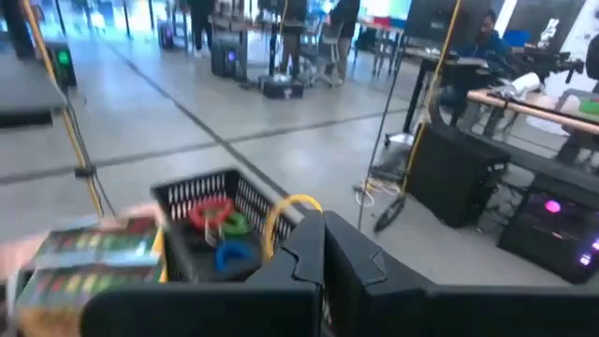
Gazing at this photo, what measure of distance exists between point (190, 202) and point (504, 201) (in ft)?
7.799

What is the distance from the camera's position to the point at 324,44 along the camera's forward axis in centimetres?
475.2

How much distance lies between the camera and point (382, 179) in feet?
8.402

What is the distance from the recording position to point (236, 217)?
1.238ft

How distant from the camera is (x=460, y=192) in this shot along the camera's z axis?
1998 millimetres

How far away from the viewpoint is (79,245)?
19.8 centimetres

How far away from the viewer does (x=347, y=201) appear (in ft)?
7.359

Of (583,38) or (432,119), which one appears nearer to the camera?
(432,119)

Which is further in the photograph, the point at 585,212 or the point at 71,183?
the point at 71,183

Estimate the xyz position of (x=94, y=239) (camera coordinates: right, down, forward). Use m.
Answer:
(-0.136, 0.046, 0.203)

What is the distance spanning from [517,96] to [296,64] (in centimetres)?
317.5

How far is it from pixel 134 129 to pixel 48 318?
3.103 meters

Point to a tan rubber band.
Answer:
(283,214)

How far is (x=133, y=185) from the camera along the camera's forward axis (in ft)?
6.925

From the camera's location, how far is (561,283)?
1.754m

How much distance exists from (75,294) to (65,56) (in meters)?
4.382

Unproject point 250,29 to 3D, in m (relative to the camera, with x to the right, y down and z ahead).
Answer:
(-0.700, -2.135, 4.568)

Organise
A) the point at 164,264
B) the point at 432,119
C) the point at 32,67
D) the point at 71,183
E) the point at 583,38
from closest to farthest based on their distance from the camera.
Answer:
1. the point at 164,264
2. the point at 32,67
3. the point at 71,183
4. the point at 432,119
5. the point at 583,38
